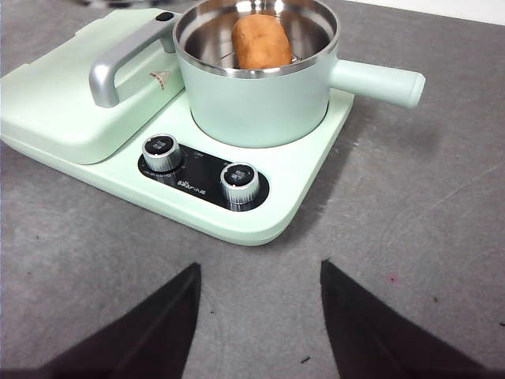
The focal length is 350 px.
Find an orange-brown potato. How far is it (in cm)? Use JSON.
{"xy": [262, 46], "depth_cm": 32.8}
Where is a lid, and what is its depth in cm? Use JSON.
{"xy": [51, 114], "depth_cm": 34.8}
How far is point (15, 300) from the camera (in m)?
0.319
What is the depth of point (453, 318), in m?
0.295
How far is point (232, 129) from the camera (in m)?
0.342
